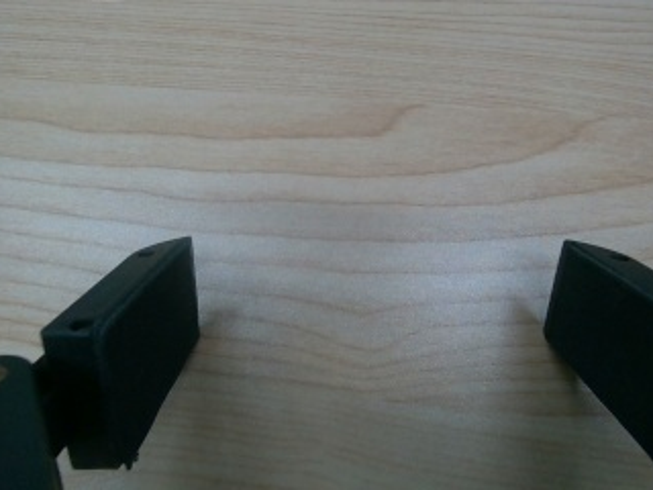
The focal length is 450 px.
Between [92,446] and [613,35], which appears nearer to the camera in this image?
[92,446]

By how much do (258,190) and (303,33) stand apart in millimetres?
64

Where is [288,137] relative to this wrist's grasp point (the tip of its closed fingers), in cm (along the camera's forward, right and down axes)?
(1.4, -2.0, -3.7)

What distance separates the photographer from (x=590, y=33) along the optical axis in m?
0.145

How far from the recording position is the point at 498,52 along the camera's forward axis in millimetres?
142

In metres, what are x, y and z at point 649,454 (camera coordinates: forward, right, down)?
(0.065, 0.048, 0.031)

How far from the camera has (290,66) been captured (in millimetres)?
140

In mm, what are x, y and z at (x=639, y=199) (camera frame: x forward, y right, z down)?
(116, 83, -12)

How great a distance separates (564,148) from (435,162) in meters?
0.037

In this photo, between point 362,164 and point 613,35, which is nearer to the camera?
point 362,164

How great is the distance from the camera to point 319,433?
0.297 ft

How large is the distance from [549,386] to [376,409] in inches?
1.48

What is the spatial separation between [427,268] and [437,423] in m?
0.035

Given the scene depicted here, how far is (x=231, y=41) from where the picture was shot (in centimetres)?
14.5

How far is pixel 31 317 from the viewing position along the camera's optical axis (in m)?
0.102

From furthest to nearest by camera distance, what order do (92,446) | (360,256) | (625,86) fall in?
(625,86) > (360,256) > (92,446)

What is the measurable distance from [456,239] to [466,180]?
0.062 ft

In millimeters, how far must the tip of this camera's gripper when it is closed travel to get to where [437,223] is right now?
23

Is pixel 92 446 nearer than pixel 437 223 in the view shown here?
Yes

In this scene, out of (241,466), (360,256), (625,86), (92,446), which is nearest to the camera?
(92,446)

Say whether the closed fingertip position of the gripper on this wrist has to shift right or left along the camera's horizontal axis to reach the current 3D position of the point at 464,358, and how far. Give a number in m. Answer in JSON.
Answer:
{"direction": "right", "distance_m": 0.021}

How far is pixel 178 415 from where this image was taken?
9.3 cm

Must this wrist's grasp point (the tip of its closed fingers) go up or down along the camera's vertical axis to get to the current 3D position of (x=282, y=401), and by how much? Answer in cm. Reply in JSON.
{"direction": "down", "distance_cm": 2.7}

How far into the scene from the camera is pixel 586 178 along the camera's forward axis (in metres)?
0.119

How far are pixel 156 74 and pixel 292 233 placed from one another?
73 mm

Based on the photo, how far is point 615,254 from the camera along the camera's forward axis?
8.0 cm

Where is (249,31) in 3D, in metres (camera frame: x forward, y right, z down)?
(0.148, -0.026, -0.071)
